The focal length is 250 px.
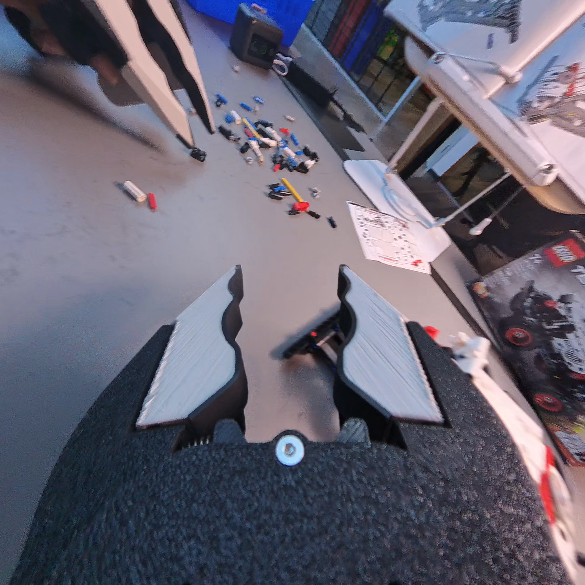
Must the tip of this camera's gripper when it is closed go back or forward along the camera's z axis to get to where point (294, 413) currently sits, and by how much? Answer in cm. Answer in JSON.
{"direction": "forward", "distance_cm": 2.3}

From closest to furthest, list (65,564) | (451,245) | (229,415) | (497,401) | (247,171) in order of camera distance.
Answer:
(65,564), (229,415), (497,401), (247,171), (451,245)

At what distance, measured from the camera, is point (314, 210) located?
1.029 feet

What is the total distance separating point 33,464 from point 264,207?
0.815 feet

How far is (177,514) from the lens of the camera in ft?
0.141

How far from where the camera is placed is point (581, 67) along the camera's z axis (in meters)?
0.261

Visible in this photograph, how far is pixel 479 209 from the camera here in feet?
6.117

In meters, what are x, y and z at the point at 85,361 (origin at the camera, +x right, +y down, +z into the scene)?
(-0.114, 0.038, 0.135)

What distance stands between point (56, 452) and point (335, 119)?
0.629 m

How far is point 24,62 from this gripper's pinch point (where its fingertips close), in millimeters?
302

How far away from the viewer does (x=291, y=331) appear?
209mm

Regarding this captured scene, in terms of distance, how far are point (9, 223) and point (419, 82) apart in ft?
14.571

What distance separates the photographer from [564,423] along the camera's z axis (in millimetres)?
304

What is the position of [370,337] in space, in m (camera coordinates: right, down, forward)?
(0.028, 0.016, 0.086)

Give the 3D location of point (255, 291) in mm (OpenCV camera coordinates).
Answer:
(-32, -1, 211)

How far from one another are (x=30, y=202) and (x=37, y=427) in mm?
140

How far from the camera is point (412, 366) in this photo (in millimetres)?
75

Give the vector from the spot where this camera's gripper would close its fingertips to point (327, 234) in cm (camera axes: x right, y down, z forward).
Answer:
(4.4, -5.7, 15.0)

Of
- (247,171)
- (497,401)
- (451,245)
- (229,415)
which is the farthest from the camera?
(451,245)

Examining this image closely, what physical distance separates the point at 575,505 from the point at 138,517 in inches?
17.88

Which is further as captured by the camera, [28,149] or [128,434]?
[28,149]

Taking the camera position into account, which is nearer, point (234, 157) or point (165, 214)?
point (165, 214)

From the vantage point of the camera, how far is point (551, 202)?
0.295 meters

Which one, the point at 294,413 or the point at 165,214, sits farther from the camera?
the point at 165,214

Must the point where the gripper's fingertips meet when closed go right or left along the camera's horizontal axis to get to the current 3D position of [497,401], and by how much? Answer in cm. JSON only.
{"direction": "right", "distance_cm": 12.7}

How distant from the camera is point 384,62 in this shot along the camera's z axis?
3.984 meters

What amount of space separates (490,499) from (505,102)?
1.371ft
